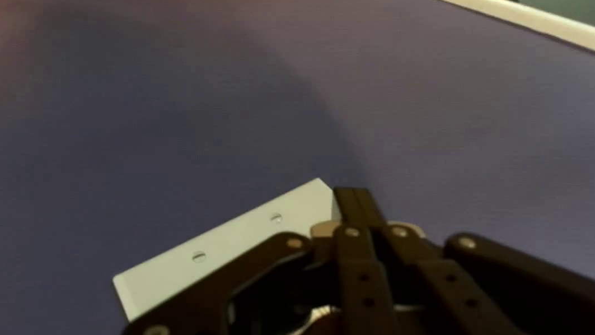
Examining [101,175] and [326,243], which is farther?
[101,175]

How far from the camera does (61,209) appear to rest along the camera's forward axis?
0.721 ft

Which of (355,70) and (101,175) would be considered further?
(355,70)

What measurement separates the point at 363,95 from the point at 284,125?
76 millimetres

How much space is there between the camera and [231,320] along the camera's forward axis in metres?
0.094

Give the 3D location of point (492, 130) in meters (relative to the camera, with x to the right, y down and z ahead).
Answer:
(0.140, -0.026, 0.304)

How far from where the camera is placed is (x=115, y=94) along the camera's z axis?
307 millimetres

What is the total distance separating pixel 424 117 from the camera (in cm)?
30.9

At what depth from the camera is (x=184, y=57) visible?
0.358 metres

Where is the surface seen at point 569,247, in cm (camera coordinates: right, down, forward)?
(14.9, 4.4, 23.3)

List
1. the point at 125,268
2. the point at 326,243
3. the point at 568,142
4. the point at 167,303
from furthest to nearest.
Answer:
1. the point at 568,142
2. the point at 125,268
3. the point at 326,243
4. the point at 167,303

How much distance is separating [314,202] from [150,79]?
0.597ft

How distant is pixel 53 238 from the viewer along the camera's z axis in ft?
0.674

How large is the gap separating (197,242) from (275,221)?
43 mm

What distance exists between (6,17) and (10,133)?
23.1cm

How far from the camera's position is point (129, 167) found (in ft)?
0.812

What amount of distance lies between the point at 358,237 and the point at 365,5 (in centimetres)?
41.4

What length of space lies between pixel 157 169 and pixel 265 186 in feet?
0.221

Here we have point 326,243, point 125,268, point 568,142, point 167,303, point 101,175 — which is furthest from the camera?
point 568,142

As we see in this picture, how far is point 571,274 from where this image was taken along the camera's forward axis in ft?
0.361

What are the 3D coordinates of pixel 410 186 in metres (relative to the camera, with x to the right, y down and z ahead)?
(0.069, 0.012, 0.256)

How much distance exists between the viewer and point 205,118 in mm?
290

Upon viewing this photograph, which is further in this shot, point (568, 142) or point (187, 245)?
point (568, 142)
